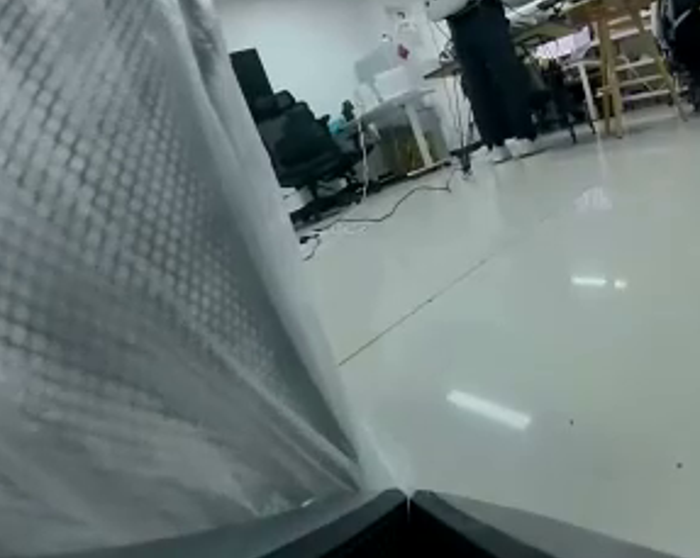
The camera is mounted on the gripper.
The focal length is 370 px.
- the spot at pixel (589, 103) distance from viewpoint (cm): 348
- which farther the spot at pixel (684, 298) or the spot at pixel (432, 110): spot at pixel (432, 110)
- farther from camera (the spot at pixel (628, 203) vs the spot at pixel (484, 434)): spot at pixel (628, 203)
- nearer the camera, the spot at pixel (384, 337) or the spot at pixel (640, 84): spot at pixel (384, 337)
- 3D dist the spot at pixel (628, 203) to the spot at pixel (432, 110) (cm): 379
